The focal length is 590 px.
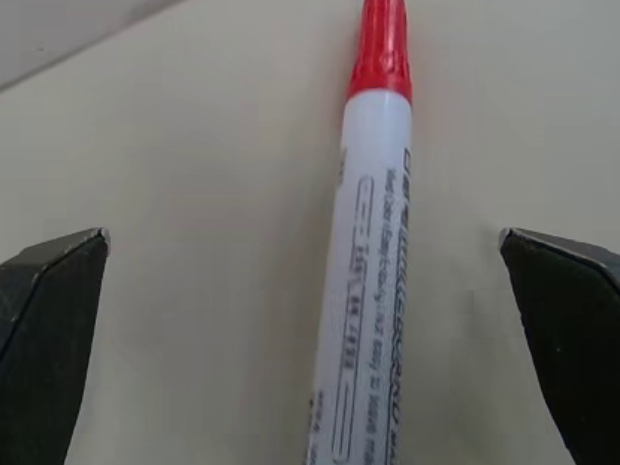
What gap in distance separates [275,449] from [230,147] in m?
0.062

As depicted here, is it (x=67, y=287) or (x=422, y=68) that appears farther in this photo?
(x=422, y=68)

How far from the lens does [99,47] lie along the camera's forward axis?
0.138m

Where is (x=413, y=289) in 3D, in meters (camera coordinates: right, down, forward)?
(0.019, 0.010, 0.113)

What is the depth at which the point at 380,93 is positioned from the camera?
121 millimetres

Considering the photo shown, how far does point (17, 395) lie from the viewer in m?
0.063

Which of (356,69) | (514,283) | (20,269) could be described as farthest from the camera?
(356,69)

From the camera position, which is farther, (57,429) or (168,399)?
(168,399)

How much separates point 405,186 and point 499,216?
21 mm

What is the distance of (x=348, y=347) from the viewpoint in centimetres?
9.8

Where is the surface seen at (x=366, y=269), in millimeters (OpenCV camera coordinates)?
(10, 6, 103)

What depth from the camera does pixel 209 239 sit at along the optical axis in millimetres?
116

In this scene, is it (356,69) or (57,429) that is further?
(356,69)

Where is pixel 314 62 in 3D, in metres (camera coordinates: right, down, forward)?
(0.001, -0.040, 0.137)

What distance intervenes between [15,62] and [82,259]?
0.077 m

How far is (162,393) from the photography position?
101mm

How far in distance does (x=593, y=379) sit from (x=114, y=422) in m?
0.073

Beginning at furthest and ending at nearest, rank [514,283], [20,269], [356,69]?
1. [356,69]
2. [514,283]
3. [20,269]

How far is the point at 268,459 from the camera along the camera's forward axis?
9.9 cm

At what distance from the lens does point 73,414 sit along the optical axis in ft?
0.267

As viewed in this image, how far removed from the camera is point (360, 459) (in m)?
0.090

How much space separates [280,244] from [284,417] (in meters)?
0.033

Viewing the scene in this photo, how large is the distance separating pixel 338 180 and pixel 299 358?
0.114 ft
